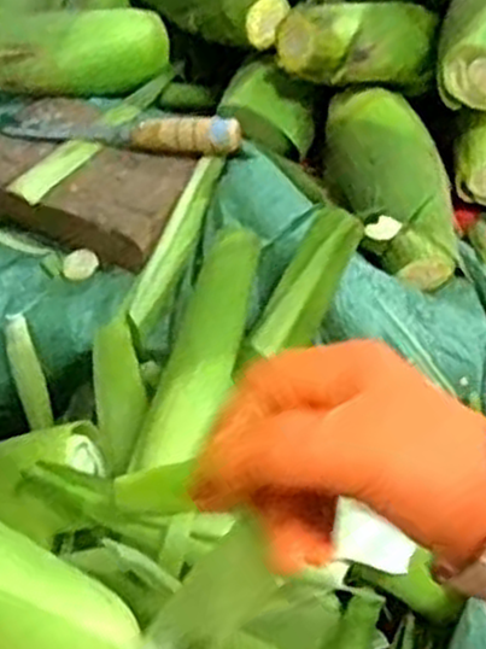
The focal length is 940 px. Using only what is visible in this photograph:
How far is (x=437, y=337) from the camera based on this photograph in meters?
0.667

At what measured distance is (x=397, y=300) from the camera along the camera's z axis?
66.7 cm

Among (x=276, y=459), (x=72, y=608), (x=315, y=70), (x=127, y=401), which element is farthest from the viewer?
(x=315, y=70)

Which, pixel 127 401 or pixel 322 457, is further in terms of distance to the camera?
pixel 127 401

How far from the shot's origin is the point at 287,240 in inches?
27.00

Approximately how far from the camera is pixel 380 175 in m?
0.720

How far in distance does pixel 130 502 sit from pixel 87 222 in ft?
0.774

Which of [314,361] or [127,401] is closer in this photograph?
[314,361]

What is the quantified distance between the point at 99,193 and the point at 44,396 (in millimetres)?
165

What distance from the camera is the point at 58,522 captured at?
2.113 ft

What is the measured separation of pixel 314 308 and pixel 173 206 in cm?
15.5

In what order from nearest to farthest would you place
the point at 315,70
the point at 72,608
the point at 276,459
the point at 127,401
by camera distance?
the point at 276,459
the point at 72,608
the point at 127,401
the point at 315,70

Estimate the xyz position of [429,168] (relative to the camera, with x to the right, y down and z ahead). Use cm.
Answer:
(14.3, -11.9, 71.2)

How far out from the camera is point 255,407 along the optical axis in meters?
0.364

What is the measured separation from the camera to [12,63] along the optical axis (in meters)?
0.745

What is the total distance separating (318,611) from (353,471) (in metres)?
0.344

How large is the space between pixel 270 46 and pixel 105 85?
143 millimetres

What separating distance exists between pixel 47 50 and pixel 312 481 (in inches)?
21.74

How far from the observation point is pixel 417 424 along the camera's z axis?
341 mm

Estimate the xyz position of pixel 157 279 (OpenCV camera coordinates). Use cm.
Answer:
(-6.5, -3.4, 71.6)

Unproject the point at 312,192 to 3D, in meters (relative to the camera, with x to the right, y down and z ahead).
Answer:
(0.055, -0.104, 0.739)

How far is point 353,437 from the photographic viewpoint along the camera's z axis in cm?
33.5

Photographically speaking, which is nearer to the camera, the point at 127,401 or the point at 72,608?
the point at 72,608
